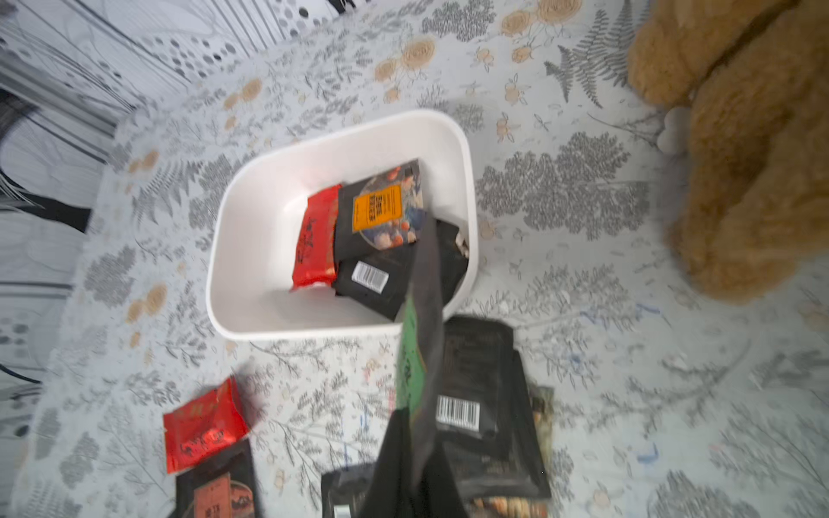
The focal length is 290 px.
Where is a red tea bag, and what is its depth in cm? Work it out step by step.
Pixel: (203, 427)
Opposite edges: (165, 448), (240, 405)
Size in pixels = sqrt((240 - 165)**2 + (448 - 405)**2) = 86 px
Physical size ~ 8.5 cm
Depth = focal length * physical size / size in pixels = 290 * 8.5 / 86 = 28.7 cm
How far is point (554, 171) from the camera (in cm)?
25.0
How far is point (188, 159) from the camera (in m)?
0.444
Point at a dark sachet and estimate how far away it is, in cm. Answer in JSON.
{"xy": [217, 488], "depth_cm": 27.1}
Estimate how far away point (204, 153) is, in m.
0.433
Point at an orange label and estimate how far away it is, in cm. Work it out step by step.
Pixel: (378, 207)
Opposite edges: (353, 215), (401, 199)
Size in pixels = sqrt((401 - 353)**2 + (215 - 199)**2) = 51 px
Physical size ~ 4.9 cm
Depth = focal length * physical size / size in pixels = 290 * 4.9 / 51 = 27.9 cm
